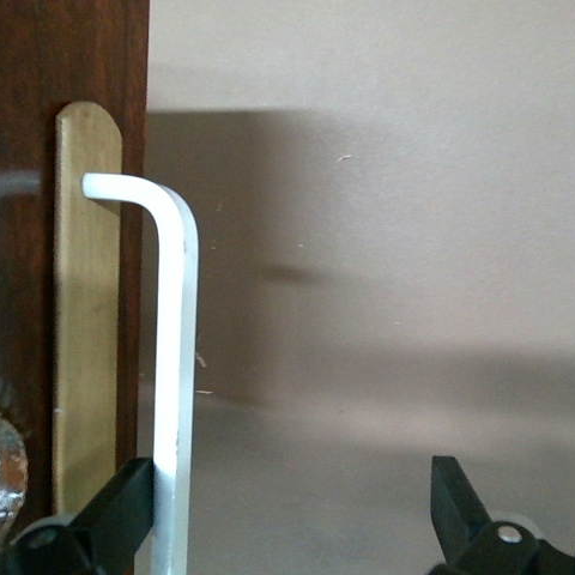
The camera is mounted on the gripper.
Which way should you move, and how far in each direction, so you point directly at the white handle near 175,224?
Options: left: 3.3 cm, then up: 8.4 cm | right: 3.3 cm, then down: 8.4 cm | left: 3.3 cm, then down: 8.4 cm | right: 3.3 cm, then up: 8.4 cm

left: 3.3 cm, then up: 8.4 cm

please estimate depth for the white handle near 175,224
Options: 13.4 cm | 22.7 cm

13.4 cm

